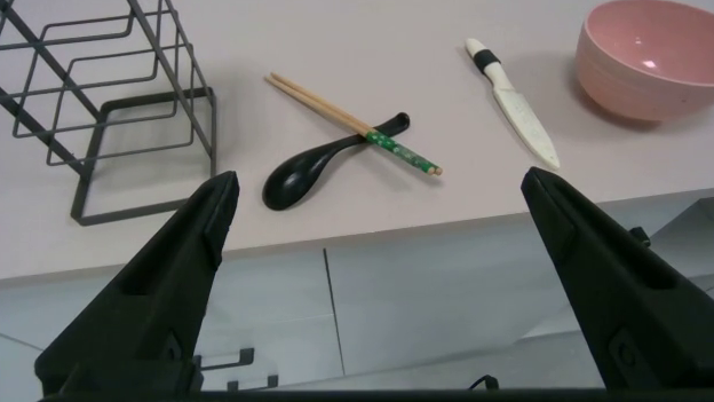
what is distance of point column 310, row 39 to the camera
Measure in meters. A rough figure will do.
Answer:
0.47 m
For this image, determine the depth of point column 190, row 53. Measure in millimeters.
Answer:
328 mm
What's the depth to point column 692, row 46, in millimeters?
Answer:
376 mm
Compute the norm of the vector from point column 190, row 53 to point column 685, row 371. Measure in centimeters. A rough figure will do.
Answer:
37 cm
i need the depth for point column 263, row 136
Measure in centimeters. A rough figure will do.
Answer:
36 cm
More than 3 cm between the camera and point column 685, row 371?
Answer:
yep
